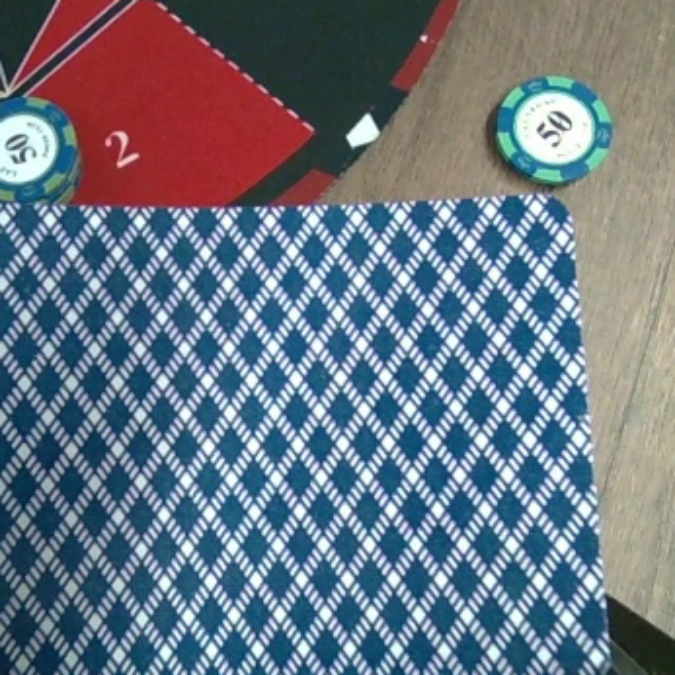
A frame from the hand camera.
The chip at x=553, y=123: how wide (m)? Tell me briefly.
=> I'd put it at 0.039 m.
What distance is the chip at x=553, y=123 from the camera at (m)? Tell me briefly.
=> Roughly 0.268 m.
